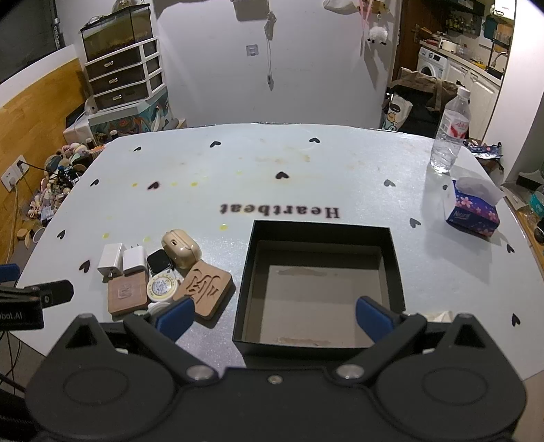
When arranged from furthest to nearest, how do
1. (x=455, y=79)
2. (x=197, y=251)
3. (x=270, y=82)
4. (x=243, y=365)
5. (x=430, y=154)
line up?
(x=455, y=79) > (x=270, y=82) > (x=430, y=154) > (x=197, y=251) > (x=243, y=365)

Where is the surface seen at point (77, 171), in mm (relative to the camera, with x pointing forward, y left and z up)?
(869, 850, 231)

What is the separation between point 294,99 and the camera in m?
1.208

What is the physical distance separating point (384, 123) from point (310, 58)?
1.660ft

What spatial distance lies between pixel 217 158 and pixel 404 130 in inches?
39.78

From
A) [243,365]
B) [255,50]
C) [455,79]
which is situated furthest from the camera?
[455,79]

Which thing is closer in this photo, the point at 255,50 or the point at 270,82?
the point at 255,50

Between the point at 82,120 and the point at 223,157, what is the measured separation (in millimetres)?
1077

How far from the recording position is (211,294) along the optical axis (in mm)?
341

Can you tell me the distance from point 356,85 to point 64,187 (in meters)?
1.435

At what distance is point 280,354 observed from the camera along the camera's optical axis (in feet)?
0.886

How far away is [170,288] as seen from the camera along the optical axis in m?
0.350

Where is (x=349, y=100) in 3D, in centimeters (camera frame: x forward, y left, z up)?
(117.8, -39.6, 62.6)

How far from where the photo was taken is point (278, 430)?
36mm

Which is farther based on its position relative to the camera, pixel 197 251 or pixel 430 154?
pixel 430 154

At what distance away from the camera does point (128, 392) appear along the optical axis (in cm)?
4.1

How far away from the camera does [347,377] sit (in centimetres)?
5.0

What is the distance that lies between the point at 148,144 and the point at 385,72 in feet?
3.671

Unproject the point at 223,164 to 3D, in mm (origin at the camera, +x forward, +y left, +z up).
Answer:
(583, 112, 132)

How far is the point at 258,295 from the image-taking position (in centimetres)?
35.7

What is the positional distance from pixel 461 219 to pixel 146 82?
1264mm

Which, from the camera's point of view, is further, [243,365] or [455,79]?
[455,79]

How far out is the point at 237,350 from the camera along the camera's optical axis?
304 millimetres
